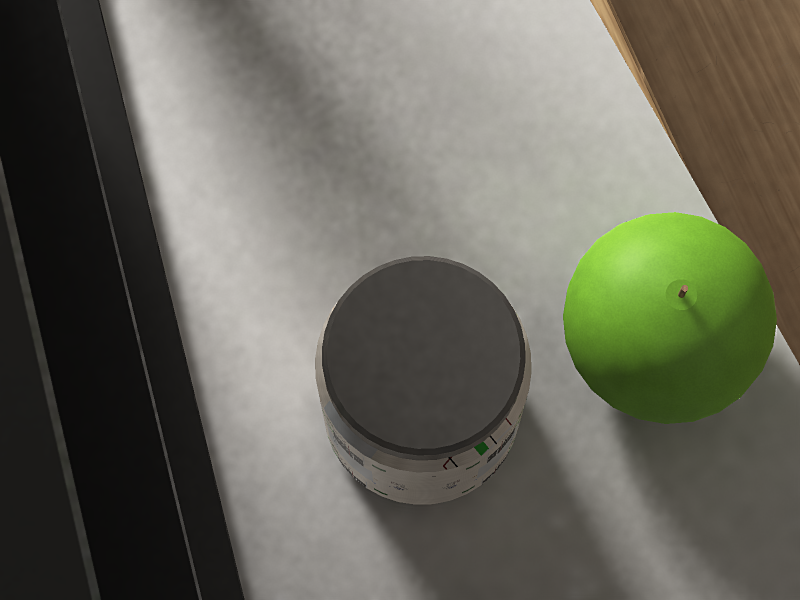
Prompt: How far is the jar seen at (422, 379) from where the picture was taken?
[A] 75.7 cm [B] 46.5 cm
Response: A

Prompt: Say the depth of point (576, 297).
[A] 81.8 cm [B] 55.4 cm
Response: A

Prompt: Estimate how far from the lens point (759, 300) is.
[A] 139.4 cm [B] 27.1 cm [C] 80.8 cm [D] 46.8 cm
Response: C

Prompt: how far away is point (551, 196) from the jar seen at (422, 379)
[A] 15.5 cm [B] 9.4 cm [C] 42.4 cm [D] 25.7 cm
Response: A

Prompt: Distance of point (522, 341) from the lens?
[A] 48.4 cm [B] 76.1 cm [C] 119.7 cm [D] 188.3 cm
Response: B

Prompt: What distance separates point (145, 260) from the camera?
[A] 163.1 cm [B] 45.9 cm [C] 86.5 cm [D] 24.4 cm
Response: C

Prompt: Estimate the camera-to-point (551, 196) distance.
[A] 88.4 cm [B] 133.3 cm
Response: A

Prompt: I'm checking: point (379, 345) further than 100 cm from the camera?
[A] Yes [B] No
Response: B

